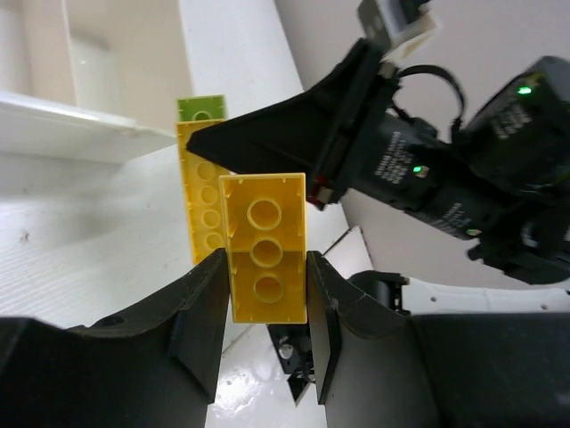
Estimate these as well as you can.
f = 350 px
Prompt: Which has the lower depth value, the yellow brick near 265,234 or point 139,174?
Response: the yellow brick near 265,234

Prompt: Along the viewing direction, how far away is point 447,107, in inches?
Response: 24.3 in

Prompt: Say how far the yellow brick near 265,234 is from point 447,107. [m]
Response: 0.598 m

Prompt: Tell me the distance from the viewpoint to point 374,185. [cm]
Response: 22.8 cm

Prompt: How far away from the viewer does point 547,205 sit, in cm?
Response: 21.5 cm

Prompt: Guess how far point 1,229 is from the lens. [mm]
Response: 236 mm

